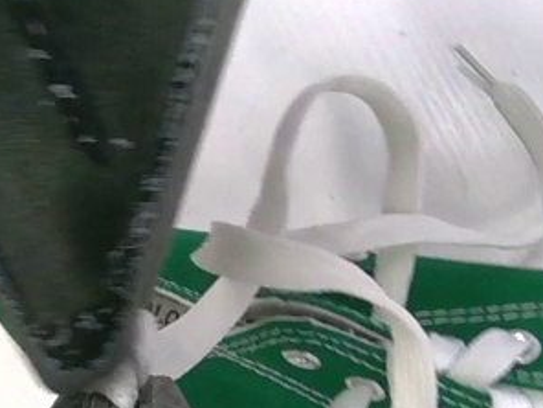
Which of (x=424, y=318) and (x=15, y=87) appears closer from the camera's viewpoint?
(x=15, y=87)

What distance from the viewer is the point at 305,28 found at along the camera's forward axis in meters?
0.300

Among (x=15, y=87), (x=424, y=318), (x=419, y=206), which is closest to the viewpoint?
(x=15, y=87)

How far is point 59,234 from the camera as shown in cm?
10.6

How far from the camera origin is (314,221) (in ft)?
0.898

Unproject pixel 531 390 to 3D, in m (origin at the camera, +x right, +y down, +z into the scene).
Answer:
(0.059, 0.044, 0.191)

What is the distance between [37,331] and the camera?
10.8cm

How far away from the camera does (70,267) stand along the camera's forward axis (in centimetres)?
10.7

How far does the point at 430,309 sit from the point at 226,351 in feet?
0.175

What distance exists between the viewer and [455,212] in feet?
0.860

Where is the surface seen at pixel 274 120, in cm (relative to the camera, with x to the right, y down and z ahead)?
(0.0, -2.9, 29.1)

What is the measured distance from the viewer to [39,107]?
102mm

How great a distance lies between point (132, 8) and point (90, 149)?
0.019m

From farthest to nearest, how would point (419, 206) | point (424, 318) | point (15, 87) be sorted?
point (419, 206) > point (424, 318) > point (15, 87)

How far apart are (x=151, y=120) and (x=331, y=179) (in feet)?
0.581

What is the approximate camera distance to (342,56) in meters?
0.292

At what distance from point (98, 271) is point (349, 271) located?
0.225ft

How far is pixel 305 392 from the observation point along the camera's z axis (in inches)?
7.76

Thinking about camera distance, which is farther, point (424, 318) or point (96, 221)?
point (424, 318)

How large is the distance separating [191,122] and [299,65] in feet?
0.634

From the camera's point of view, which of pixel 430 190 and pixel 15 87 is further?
pixel 430 190

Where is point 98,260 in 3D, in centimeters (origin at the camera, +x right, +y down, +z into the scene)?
(-2.4, 0.8, 10.7)
